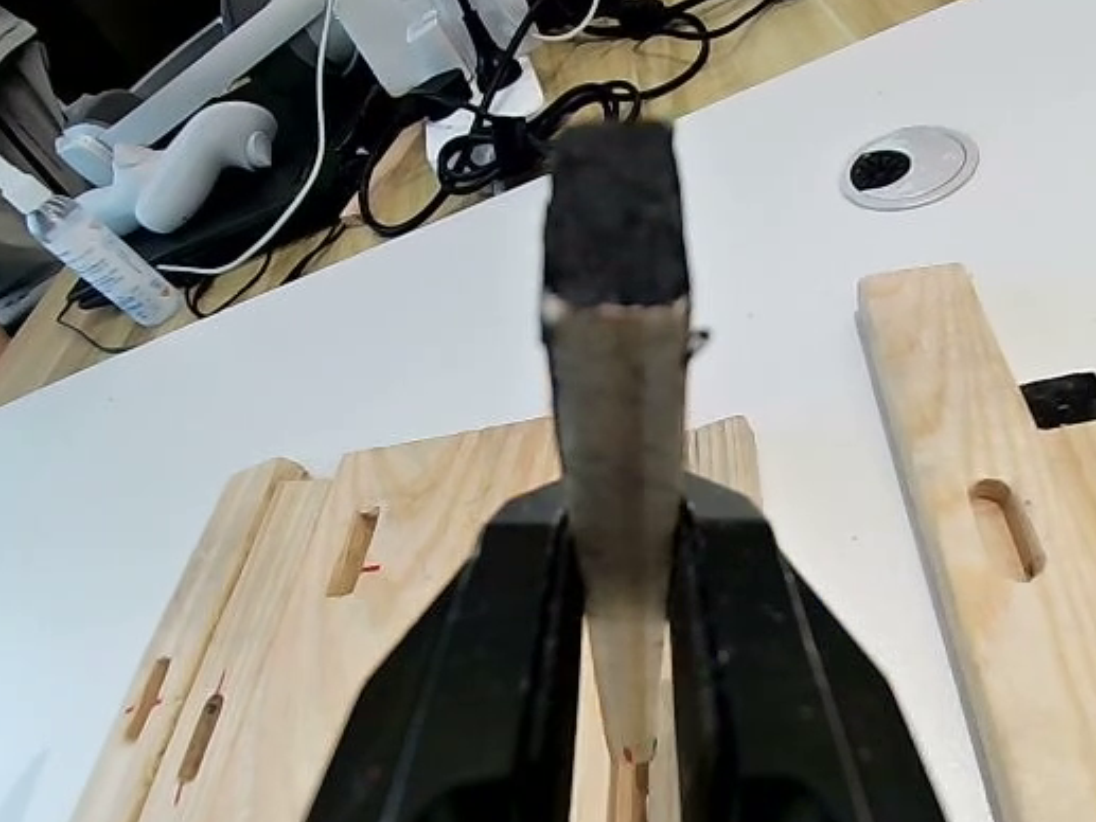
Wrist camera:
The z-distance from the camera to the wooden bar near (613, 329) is 0.054 metres.
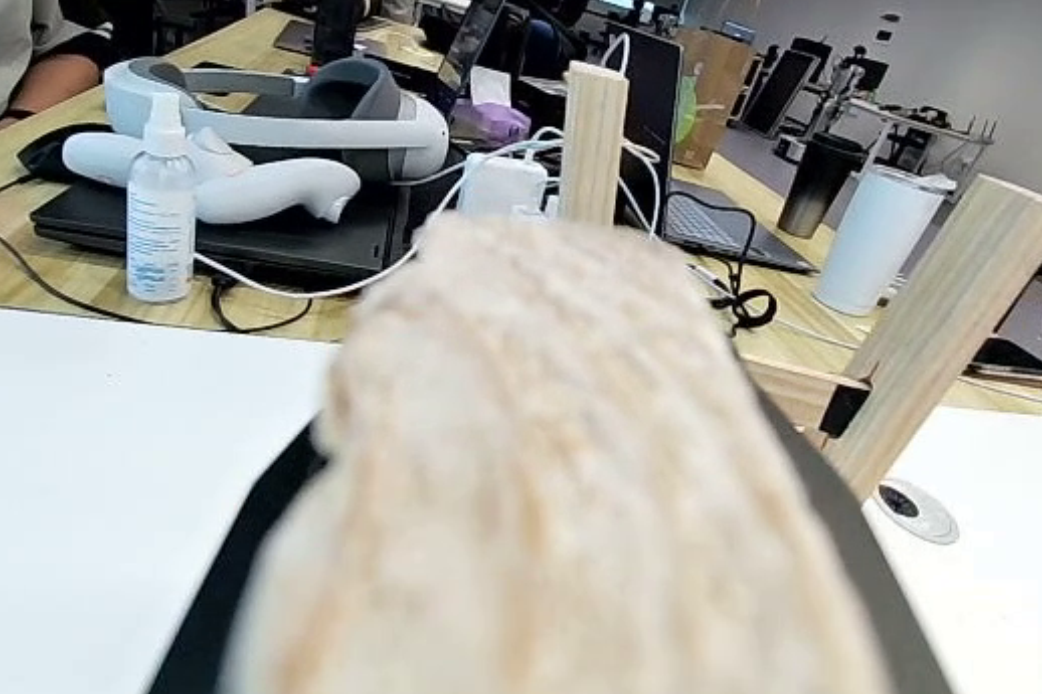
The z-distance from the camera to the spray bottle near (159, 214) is 0.382 metres.
